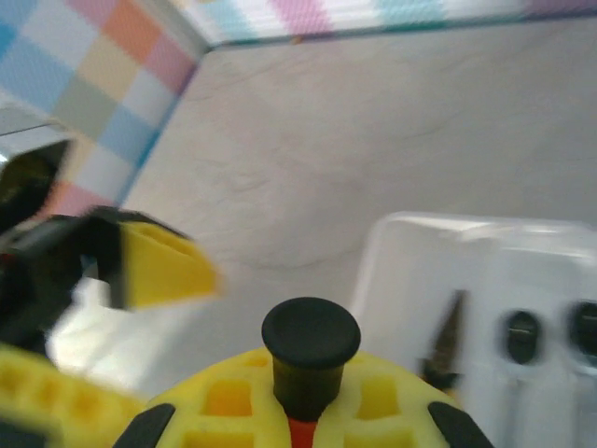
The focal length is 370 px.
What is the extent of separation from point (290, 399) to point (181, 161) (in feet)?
2.036

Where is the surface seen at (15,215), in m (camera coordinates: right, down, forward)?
(-0.118, -0.004, 0.154)

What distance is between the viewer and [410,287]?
0.343 metres

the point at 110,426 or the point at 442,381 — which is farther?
the point at 442,381

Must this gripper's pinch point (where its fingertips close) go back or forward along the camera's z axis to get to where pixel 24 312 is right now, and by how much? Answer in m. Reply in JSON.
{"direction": "forward", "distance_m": 0.071}

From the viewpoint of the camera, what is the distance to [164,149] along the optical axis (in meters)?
0.678

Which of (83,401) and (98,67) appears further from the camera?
(98,67)

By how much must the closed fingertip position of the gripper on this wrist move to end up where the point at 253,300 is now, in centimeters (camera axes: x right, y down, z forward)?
(-5.0, 5.4, 34.5)

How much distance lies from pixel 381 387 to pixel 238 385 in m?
0.027

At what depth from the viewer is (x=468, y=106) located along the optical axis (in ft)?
1.259

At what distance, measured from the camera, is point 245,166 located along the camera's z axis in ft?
1.765

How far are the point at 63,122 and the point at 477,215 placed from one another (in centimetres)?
66.9

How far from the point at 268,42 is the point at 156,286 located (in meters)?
0.560

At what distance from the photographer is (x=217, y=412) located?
0.067 m

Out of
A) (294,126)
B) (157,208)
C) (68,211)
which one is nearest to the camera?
(294,126)

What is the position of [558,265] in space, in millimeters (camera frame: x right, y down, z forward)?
(209, 32, 287)

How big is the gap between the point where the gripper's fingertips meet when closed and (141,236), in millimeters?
148

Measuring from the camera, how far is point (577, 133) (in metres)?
0.319

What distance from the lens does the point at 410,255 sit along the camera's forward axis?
35.5cm

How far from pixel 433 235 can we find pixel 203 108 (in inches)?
18.96

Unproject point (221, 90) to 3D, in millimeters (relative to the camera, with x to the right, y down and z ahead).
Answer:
(-130, -242, 653)

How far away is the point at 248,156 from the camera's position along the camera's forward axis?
54.3 cm

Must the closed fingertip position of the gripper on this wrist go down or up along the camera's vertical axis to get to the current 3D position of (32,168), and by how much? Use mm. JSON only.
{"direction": "up", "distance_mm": 58}

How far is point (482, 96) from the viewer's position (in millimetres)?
380

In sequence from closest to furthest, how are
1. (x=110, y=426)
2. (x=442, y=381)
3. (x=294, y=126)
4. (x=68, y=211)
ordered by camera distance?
1. (x=110, y=426)
2. (x=442, y=381)
3. (x=294, y=126)
4. (x=68, y=211)

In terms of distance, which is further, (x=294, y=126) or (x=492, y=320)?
(x=294, y=126)

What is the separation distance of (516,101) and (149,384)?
0.538 metres
